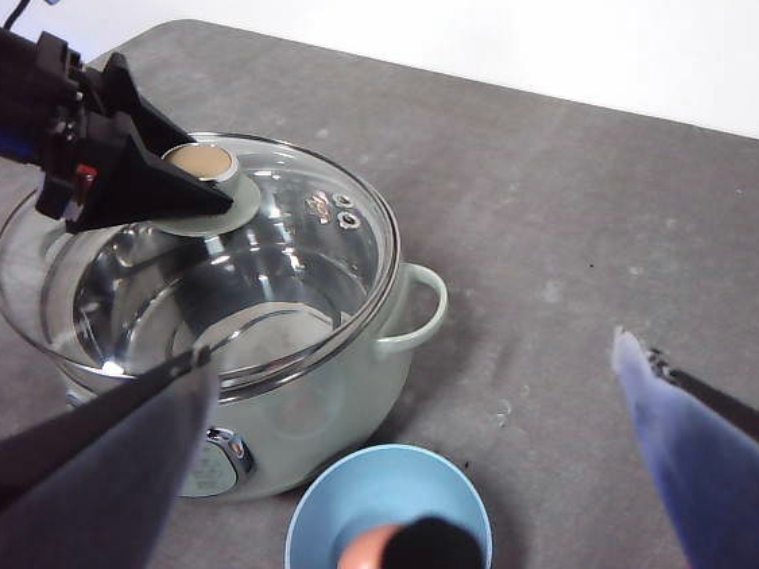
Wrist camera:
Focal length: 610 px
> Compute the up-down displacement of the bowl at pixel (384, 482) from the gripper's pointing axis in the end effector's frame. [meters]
Down 0.224 metres
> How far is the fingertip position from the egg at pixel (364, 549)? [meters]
0.286 metres
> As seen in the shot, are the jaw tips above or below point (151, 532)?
Above
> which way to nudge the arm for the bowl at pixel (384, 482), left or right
Left
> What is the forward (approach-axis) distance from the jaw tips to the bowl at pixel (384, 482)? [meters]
0.208 metres
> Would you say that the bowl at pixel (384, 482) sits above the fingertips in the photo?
No
